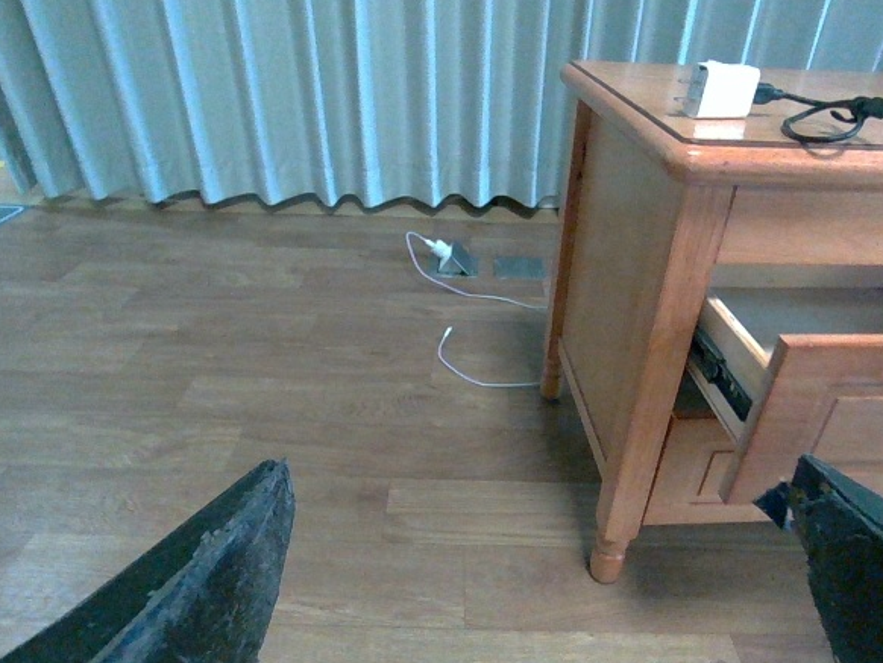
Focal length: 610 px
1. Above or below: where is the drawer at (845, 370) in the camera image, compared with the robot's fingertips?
above
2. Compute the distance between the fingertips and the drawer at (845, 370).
about 366 millimetres
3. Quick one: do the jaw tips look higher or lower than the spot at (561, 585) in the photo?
higher
